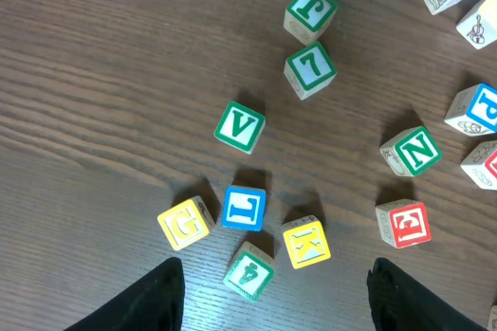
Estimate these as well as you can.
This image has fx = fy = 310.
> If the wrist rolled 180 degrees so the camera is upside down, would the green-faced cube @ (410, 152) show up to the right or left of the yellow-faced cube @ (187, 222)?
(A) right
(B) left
(B)
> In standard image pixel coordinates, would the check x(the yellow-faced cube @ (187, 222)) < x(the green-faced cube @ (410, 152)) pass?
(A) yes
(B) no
(A)
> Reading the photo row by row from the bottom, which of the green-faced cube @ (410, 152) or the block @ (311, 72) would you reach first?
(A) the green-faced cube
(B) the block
(A)
